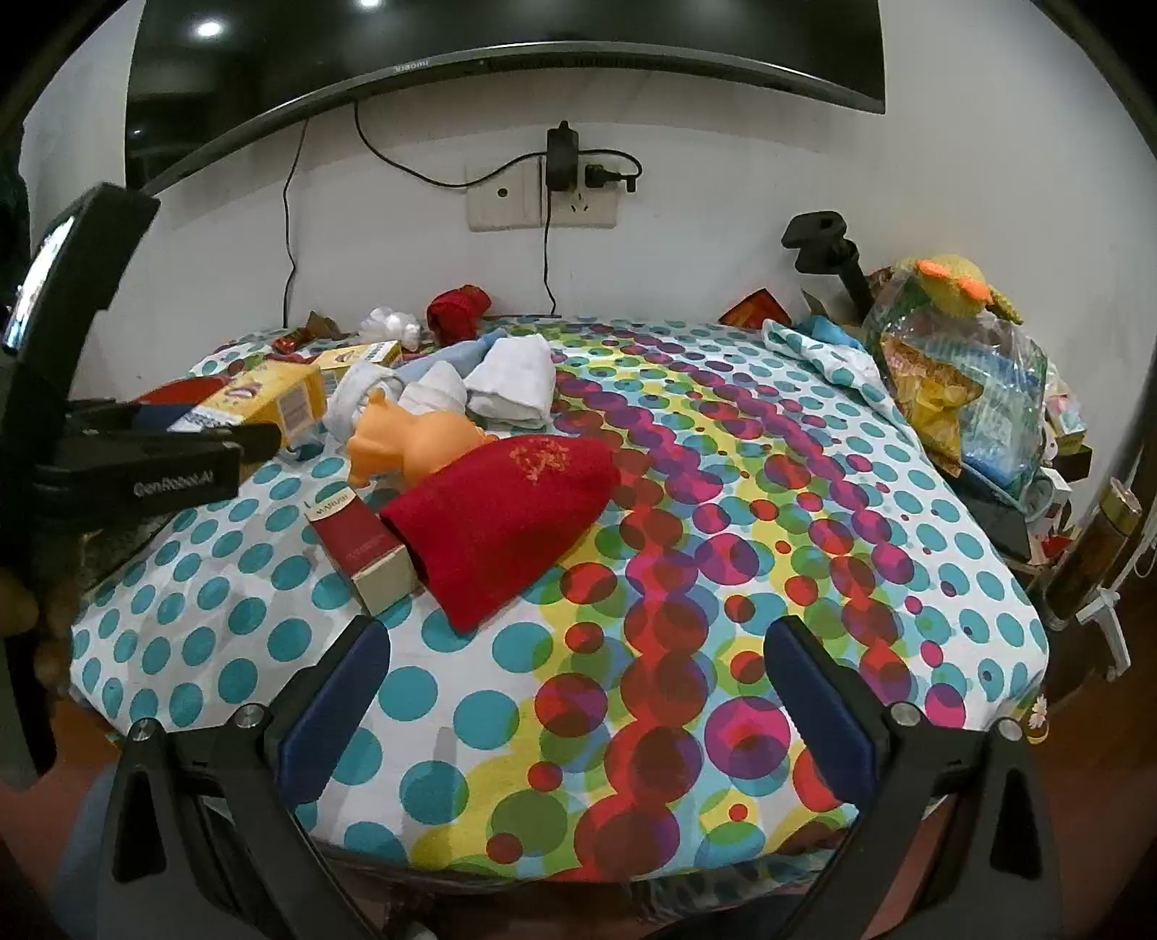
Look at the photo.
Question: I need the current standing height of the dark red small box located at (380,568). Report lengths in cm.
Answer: 2.9 cm

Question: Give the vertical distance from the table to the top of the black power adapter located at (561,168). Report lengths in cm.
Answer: 22.3 cm

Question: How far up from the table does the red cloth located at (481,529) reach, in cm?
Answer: 4.7 cm

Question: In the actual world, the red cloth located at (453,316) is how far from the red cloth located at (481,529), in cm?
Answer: 32.5 cm

